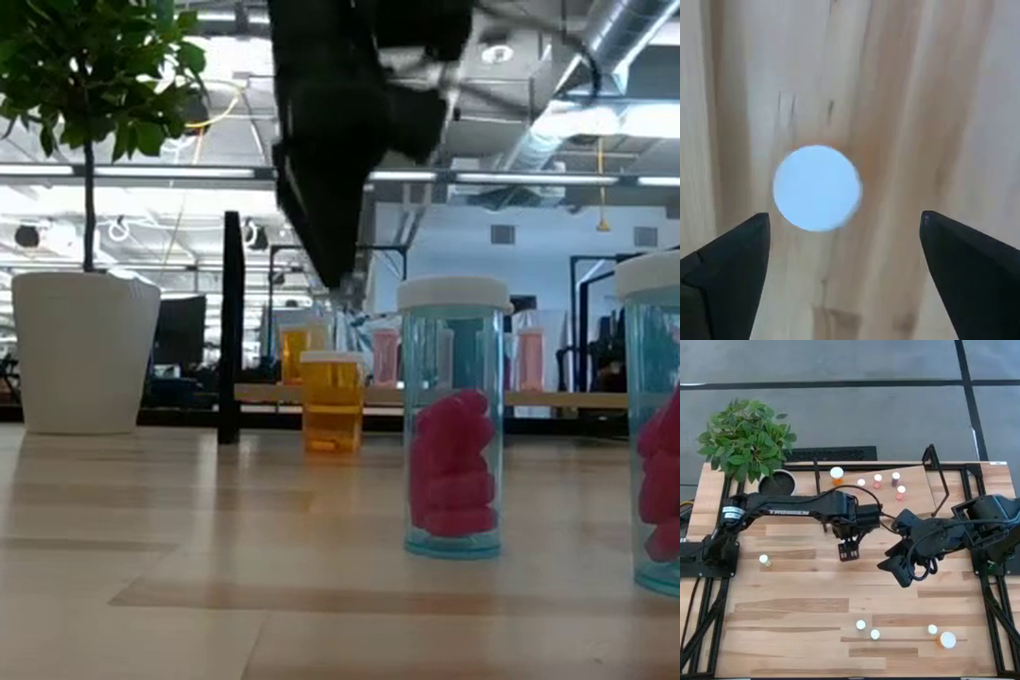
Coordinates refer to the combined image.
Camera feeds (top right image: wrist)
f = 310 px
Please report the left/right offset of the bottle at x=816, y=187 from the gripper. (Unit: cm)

left by 1.1 cm

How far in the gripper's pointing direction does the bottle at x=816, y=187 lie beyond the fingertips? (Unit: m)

approx. 0.049 m

